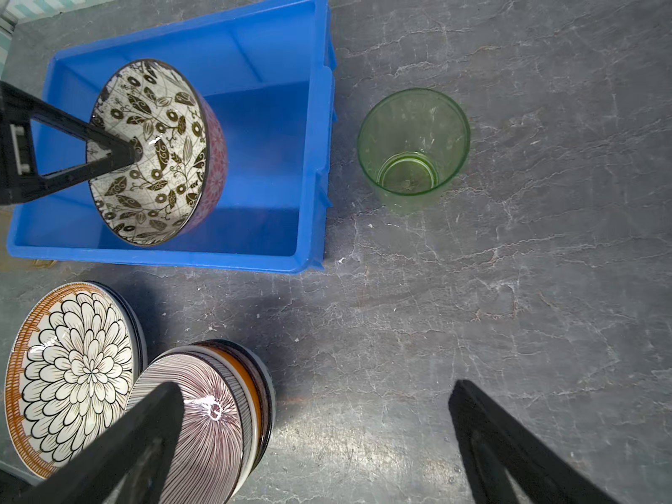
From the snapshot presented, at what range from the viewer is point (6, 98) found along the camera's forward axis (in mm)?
145

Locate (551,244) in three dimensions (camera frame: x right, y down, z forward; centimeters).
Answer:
(19.6, -0.7, 27.3)

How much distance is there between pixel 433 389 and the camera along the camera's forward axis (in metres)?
0.277

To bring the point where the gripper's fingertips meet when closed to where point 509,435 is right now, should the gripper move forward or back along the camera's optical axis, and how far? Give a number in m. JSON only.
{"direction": "back", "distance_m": 0.021}

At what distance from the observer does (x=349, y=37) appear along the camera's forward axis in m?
0.345

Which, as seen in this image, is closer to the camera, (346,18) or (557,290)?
(557,290)

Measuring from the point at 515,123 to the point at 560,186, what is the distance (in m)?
0.072

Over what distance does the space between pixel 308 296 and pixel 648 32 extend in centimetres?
40.5

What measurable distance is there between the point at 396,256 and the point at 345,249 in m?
0.054

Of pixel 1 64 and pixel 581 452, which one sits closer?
pixel 581 452

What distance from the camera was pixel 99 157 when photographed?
20.4 centimetres

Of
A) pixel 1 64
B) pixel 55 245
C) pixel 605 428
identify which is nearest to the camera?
pixel 605 428

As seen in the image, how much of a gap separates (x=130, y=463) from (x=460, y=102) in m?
0.361

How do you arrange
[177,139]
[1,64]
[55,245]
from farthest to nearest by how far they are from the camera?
[1,64] → [55,245] → [177,139]

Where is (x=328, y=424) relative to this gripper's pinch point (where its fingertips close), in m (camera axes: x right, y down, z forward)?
(-0.001, 0.116, 0.196)

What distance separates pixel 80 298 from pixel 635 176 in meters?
0.611

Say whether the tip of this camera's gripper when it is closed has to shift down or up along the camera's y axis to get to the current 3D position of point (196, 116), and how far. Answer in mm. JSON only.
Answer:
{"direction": "up", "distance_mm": 146}

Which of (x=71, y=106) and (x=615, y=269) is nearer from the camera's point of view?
(x=615, y=269)

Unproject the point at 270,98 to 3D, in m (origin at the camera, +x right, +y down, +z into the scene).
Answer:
(-0.085, -0.185, 0.350)

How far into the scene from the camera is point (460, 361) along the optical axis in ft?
0.904

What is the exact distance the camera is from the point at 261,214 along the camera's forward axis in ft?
1.090

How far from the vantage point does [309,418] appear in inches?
11.66

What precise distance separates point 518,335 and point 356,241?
6.63 inches

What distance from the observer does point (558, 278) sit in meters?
0.269

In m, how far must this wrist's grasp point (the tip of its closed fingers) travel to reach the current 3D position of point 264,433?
0.175

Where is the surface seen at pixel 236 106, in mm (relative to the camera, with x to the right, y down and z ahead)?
(-133, -181, 360)

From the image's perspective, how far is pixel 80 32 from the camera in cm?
46.8
